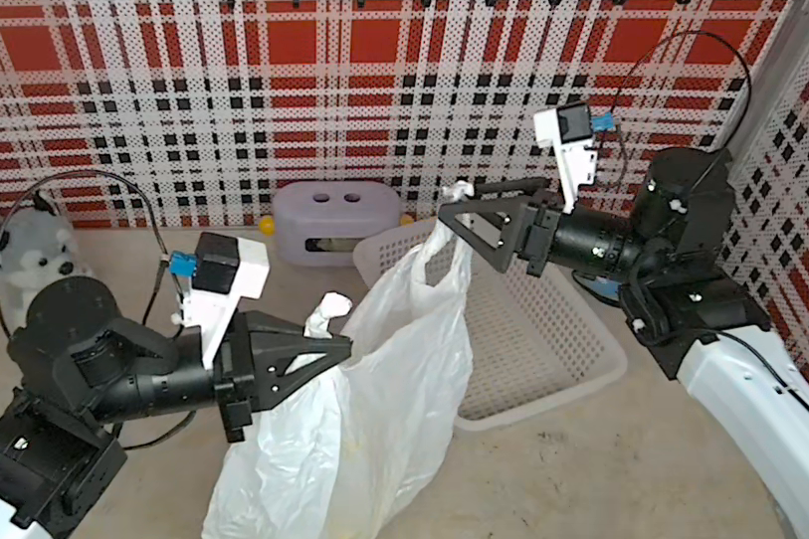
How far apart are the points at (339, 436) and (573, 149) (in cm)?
31.8
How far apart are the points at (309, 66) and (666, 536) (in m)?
0.785
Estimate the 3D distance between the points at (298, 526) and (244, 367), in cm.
18.6
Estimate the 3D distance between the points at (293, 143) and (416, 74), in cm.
22.4
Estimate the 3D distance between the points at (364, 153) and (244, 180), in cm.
20.4
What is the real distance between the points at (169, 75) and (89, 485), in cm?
72.2
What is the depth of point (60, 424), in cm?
53.3
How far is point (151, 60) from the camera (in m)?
1.030
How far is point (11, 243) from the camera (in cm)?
94.7
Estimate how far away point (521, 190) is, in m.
0.707
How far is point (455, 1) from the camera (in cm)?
96.6
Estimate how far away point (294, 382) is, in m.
0.552
